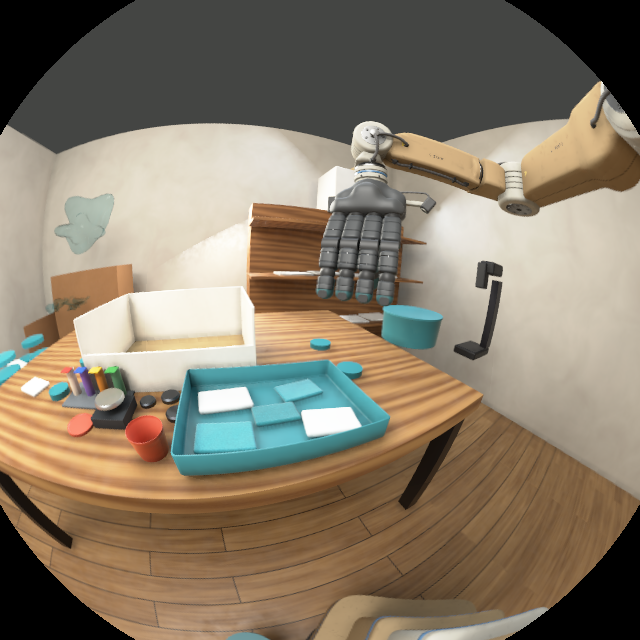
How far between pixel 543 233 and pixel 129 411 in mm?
2428

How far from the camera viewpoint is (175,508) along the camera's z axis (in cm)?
23.8

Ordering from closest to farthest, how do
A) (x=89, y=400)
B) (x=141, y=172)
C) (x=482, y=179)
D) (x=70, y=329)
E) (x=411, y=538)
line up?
(x=482, y=179) → (x=89, y=400) → (x=411, y=538) → (x=70, y=329) → (x=141, y=172)

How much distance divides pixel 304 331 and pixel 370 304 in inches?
50.42

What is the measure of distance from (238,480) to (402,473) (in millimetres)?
1104

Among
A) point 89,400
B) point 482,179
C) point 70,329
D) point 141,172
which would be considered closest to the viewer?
point 482,179

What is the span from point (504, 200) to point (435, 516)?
1294 millimetres

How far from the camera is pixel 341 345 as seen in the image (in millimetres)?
1000

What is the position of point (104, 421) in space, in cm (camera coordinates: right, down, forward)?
(-51.8, 24.4, 31.3)

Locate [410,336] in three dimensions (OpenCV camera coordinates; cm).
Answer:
(42.1, 7.7, 97.6)

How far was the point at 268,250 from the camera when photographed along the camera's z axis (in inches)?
67.59

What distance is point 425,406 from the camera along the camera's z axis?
1.831 feet

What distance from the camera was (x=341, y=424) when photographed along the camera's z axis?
18.26 inches

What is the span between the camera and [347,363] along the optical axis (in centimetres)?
77.6

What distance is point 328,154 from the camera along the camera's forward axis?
6.770 feet

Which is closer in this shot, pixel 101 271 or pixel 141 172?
pixel 101 271

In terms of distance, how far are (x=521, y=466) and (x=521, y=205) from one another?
1.64 meters

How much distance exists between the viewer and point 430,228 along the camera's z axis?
2071 millimetres

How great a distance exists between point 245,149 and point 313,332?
2.03 m

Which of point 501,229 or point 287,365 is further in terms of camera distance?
point 501,229

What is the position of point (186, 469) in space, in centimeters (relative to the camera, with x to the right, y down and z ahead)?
(-22.9, 25.6, 27.3)

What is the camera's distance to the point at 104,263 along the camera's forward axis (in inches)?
56.40
